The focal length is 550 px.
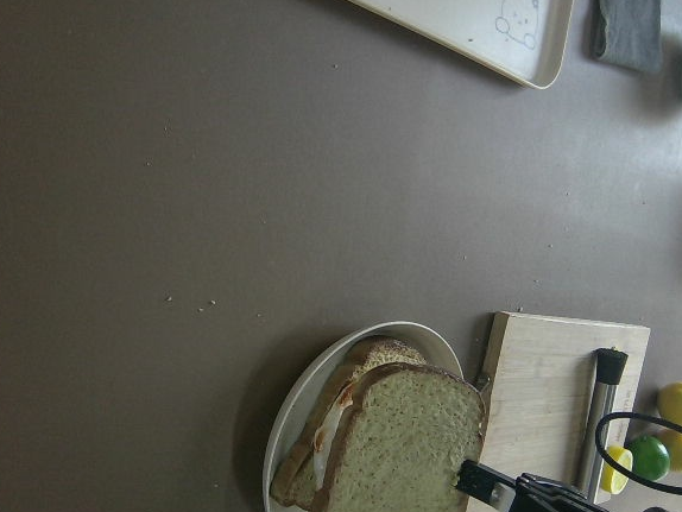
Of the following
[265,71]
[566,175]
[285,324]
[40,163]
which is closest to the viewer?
[40,163]

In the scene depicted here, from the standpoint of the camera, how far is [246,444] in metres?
0.38

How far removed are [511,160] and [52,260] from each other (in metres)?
0.39

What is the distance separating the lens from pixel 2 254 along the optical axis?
0.27 m

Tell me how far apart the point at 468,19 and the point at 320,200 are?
0.20 metres

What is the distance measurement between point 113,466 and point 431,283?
0.902 feet

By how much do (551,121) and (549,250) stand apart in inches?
5.09

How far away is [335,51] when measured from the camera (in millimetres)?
373

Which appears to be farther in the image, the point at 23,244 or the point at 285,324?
the point at 285,324

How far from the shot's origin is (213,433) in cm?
35.9

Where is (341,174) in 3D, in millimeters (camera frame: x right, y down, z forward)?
(0, -58, 392)

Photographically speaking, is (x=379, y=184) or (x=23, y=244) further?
(x=379, y=184)

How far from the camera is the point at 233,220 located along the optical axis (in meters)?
0.35

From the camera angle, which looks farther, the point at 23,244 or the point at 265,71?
the point at 265,71

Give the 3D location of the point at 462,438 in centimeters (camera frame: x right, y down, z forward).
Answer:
(8.8, 13.2, 39.6)

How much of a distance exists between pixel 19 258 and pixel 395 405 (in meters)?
0.24

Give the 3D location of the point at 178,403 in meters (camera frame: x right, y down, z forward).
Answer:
(-0.100, 0.091, 0.341)

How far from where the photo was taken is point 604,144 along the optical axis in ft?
1.99

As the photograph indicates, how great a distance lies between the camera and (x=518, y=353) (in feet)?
1.76

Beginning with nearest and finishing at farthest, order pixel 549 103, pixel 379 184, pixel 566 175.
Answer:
pixel 379 184 < pixel 549 103 < pixel 566 175

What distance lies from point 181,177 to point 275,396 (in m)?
0.16

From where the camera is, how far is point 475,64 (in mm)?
460

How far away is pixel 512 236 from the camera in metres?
0.53
